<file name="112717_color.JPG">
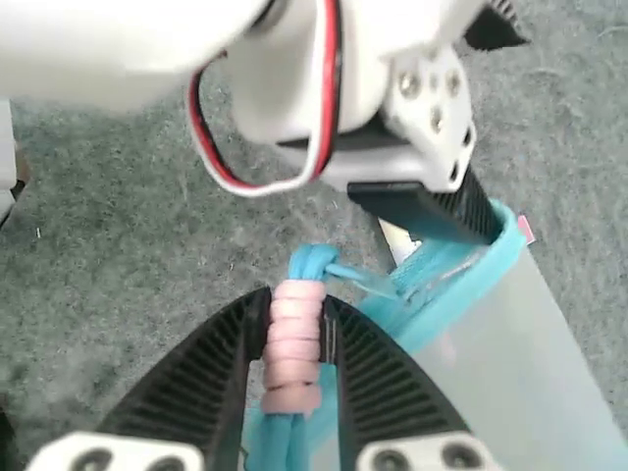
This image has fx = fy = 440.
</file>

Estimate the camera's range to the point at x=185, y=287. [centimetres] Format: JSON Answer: {"result_cm": 22.0}
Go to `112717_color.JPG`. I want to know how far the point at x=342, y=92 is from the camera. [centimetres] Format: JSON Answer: {"result_cm": 8.5}
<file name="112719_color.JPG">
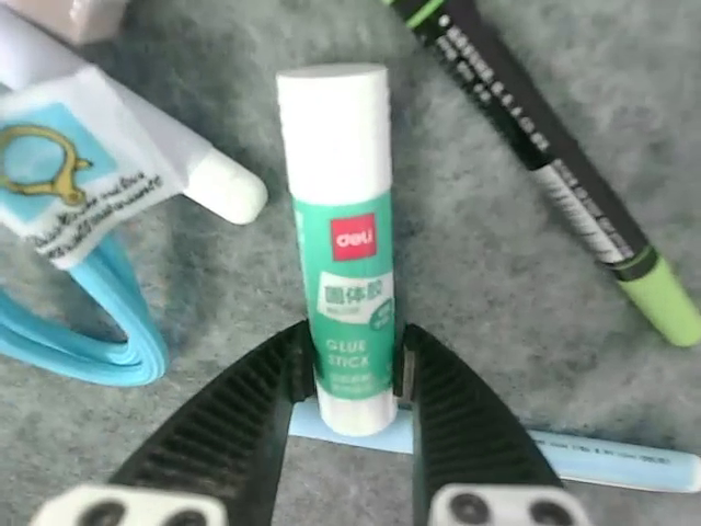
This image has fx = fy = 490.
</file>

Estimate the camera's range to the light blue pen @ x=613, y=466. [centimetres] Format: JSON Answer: {"result_cm": 13.7}
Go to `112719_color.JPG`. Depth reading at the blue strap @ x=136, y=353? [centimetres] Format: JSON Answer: {"result_cm": 12.3}
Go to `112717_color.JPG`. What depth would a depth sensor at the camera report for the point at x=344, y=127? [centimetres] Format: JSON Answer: {"result_cm": 9.0}
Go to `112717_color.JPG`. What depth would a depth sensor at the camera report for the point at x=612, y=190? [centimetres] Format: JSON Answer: {"result_cm": 27.4}
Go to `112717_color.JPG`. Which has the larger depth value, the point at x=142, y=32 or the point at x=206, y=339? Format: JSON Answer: {"result": "point at x=206, y=339"}
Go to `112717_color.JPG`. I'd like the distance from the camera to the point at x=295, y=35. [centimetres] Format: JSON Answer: {"result_cm": 8.7}
